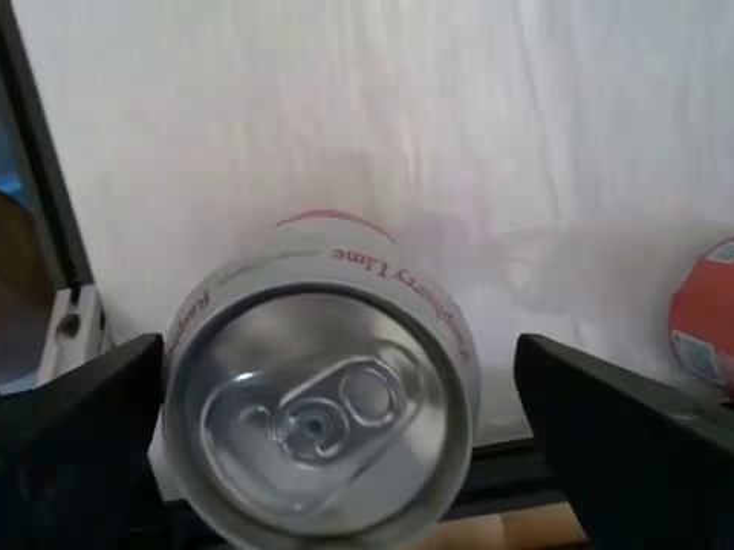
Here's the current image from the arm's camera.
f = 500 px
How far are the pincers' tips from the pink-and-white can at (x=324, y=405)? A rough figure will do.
roughly 2 centimeters
